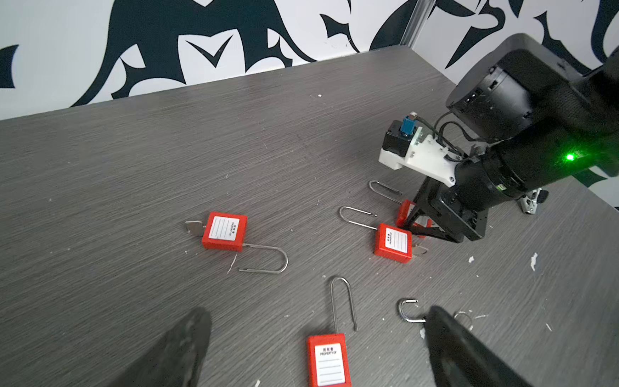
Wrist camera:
Q: depth from camera for the spot at pixel (194,179)
A) 0.172 metres
B) 0.348 metres
C) 0.085 metres
A: B
Q: From the camera's point of view, is the key at (192,226) more than 0.7 metres away?
A) Yes
B) No
A: B
Q: Tell me how far into the scene the spot at pixel (37,192) sits, measured from the camera.
A) 0.304 metres
B) 0.659 metres
C) 0.140 metres
D) 0.064 metres
A: A
Q: Does the spot at pixel (372,78) or the spot at pixel (443,263) sit farther from the camera?
A) the spot at pixel (372,78)
B) the spot at pixel (443,263)
A: A
